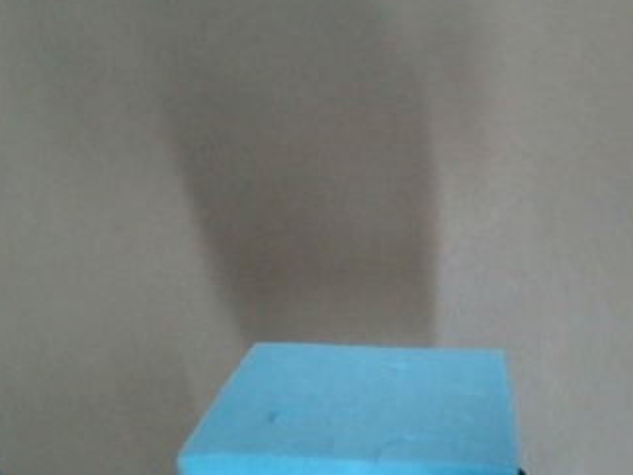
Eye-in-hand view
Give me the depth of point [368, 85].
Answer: 23.4 centimetres
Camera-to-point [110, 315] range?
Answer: 26.1 centimetres
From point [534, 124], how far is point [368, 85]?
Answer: 5.3 centimetres
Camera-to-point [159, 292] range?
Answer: 25.7 centimetres
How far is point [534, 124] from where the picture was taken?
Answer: 23.1 centimetres
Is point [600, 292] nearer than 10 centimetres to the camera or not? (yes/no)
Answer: no
